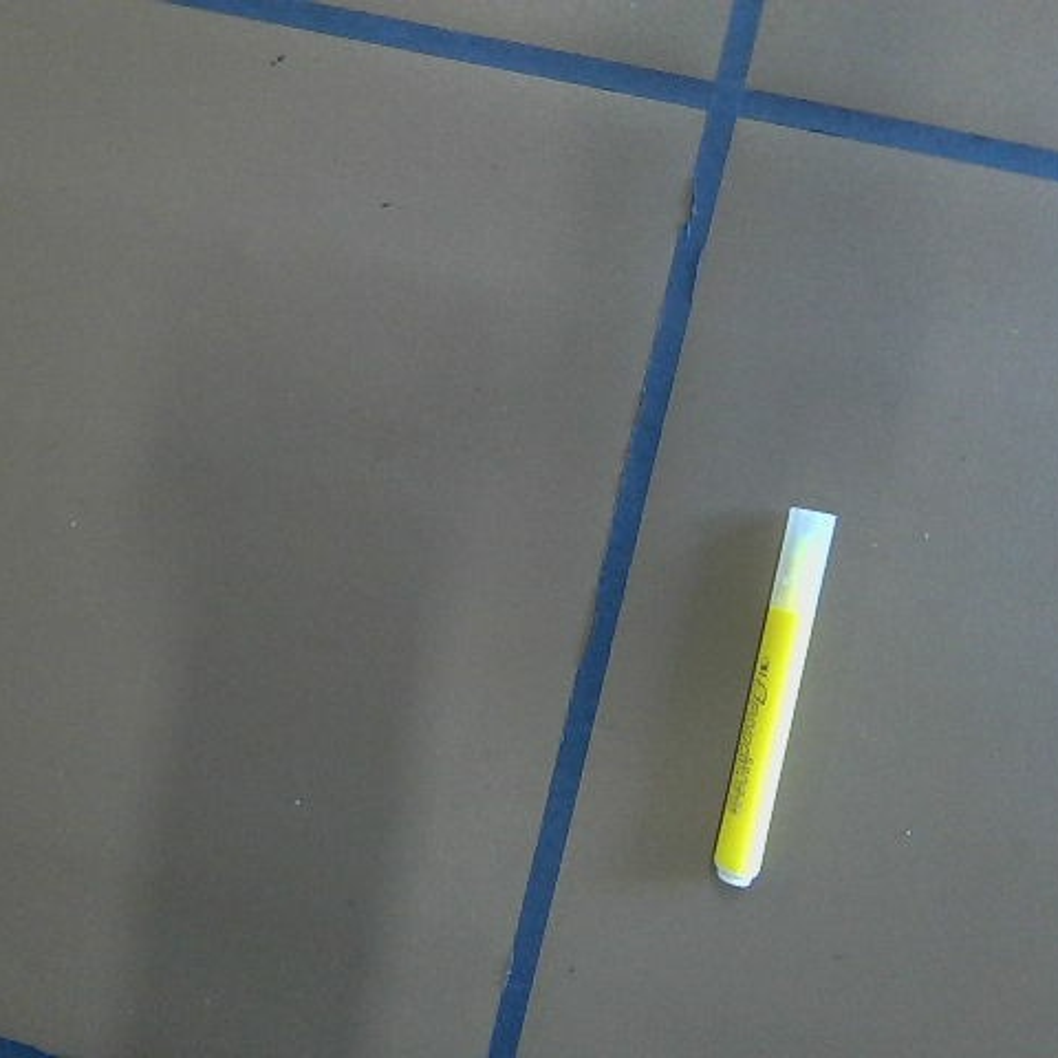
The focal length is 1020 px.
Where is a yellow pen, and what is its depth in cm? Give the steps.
Location: (805, 549)
Edges: (732, 885), (812, 512)
Apparent size = sqrt((812 - 732)**2 + (885 - 512)**2) = 381 px
True size ~ 13.1 cm
Depth = focal length * true size / apparent size = 1020 * 13.1 / 381 = 35.1 cm
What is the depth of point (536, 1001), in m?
0.37
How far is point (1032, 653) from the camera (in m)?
0.35
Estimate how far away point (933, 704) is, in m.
0.36
